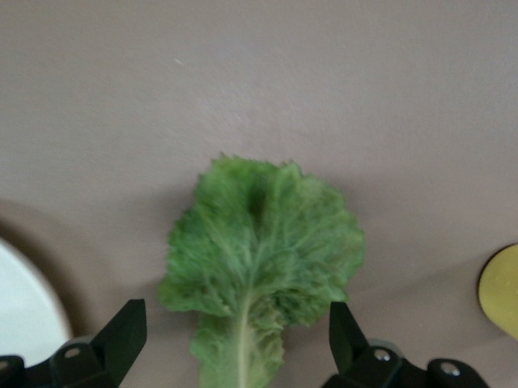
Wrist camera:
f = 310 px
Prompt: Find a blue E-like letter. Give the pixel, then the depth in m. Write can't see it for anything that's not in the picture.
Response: can't see it

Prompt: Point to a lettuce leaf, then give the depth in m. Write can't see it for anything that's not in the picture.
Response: (x=260, y=247), 0.190 m

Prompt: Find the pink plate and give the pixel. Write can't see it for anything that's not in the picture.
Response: can't see it

